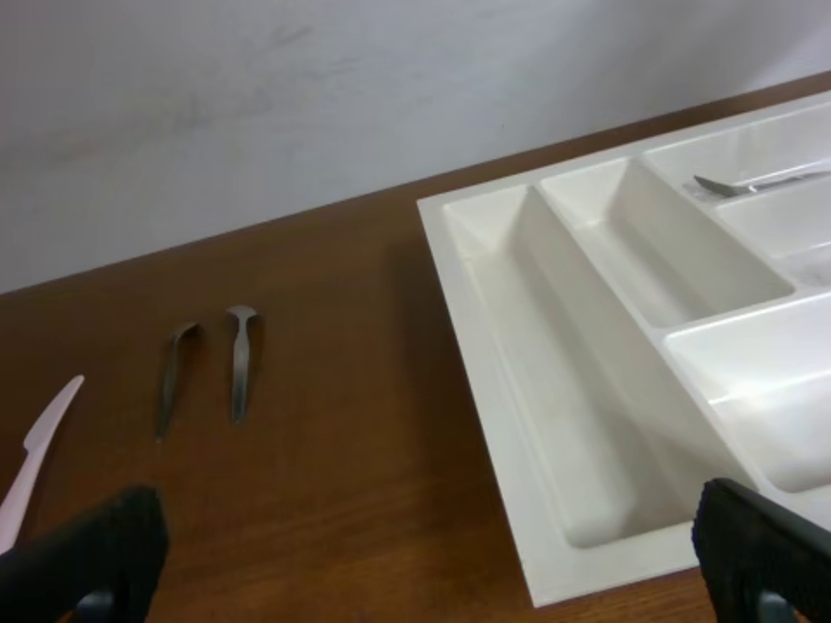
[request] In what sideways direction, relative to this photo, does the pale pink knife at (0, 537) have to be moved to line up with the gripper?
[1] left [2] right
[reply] 2
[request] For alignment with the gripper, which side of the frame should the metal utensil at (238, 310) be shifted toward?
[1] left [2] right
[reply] 2
